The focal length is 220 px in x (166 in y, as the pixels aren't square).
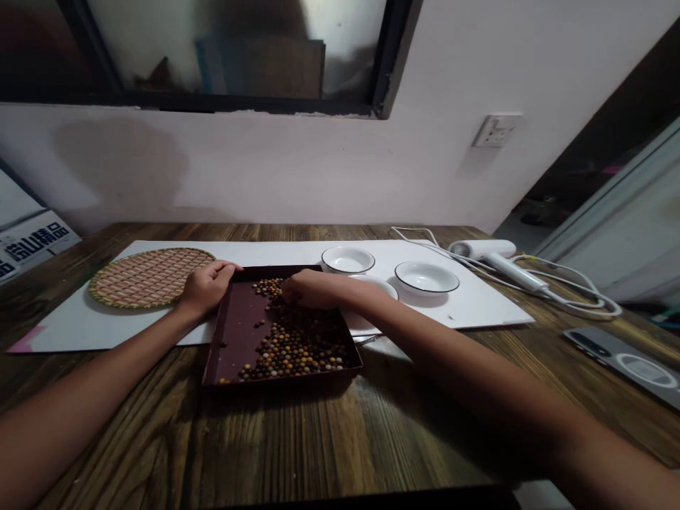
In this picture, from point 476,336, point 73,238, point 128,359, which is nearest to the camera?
point 128,359

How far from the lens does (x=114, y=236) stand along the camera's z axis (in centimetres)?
52.2

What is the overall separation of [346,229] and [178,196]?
521mm

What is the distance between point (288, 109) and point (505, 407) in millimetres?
765

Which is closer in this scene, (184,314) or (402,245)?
(184,314)

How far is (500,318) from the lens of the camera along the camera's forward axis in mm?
430

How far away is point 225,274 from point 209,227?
0.405 metres

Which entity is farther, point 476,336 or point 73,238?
point 73,238

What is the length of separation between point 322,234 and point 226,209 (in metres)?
0.312

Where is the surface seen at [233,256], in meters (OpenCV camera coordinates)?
(-0.256, 0.006, 0.502)

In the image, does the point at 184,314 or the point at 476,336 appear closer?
the point at 184,314

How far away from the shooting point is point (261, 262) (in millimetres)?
500

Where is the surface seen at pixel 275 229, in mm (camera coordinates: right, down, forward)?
(-204, -104, 674)

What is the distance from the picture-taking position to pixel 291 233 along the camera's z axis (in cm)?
66.2

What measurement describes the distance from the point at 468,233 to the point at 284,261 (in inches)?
25.53

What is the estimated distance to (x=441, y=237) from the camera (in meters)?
0.765

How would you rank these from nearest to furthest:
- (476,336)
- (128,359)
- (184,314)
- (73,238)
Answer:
(128,359) → (184,314) → (476,336) → (73,238)

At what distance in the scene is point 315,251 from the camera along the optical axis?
0.569 metres

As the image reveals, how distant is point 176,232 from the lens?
23.42 inches

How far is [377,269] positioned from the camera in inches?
20.20

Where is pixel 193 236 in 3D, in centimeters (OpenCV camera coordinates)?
(-42.1, -7.0, 58.4)

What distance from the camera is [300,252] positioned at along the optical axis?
555 millimetres

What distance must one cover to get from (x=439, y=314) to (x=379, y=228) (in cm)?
43.3
